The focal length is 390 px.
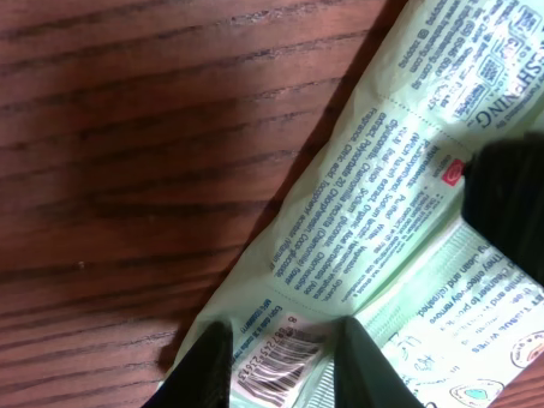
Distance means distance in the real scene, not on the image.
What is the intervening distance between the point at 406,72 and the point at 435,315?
5.7 cm

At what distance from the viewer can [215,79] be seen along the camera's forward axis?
83 mm

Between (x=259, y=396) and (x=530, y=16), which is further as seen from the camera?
(x=259, y=396)

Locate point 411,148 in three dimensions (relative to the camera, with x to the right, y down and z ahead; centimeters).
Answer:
(2.7, -1.1, 7.7)

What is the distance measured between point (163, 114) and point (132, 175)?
0.60 inches

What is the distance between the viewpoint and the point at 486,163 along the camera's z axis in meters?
0.06

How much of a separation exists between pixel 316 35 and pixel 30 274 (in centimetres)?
8.3

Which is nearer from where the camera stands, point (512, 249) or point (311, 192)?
point (512, 249)

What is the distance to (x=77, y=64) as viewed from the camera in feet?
0.25

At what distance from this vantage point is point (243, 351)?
0.09 metres

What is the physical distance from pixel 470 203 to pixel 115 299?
0.263ft

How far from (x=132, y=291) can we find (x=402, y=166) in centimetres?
6.8

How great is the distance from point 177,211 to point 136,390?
0.166 ft

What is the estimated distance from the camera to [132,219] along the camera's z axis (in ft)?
0.29

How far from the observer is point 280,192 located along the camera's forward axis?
0.309ft

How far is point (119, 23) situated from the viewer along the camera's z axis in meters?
0.08

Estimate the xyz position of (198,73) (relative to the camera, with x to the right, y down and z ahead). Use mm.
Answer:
(-15, -28, 82)

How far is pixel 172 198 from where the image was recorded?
0.293 ft

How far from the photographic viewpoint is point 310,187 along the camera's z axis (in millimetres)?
83

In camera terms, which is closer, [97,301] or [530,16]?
[530,16]

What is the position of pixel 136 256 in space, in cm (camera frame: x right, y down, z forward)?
(-3.2, 1.2, 9.1)
